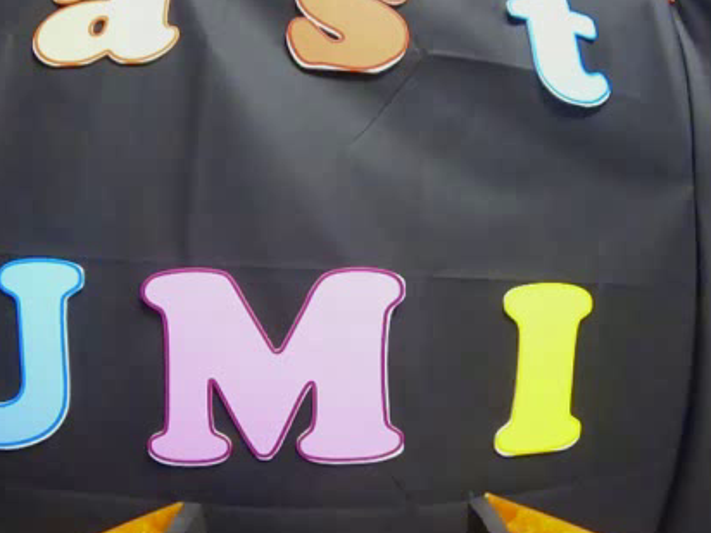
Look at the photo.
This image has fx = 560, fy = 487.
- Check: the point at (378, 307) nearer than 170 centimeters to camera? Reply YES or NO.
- YES
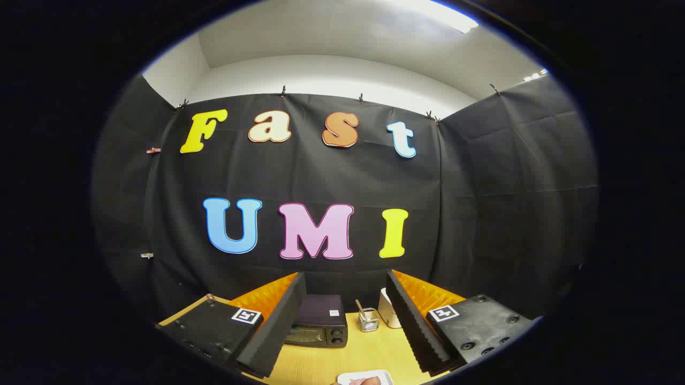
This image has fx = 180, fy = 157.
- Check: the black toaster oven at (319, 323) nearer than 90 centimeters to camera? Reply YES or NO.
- YES
